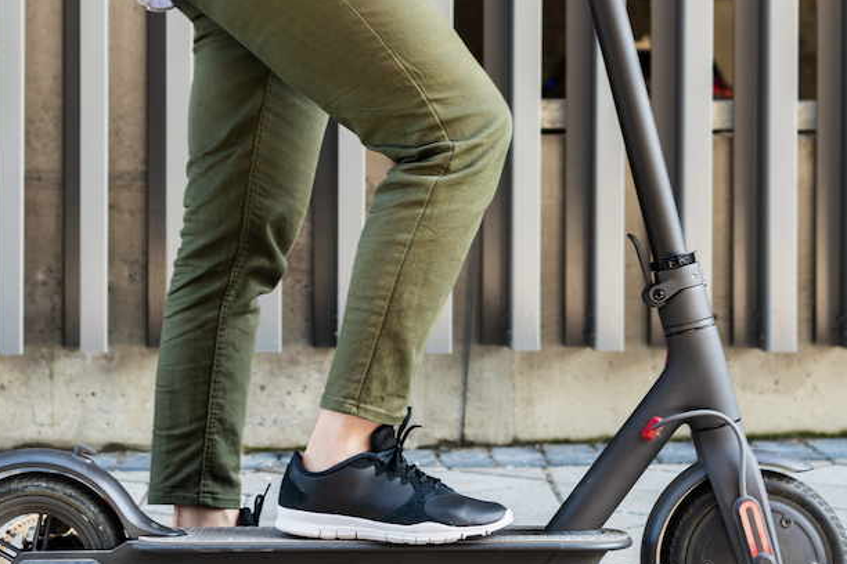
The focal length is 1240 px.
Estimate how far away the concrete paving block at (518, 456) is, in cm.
283.2
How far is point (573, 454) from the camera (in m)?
2.85
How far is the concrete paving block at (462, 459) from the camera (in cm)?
282.8
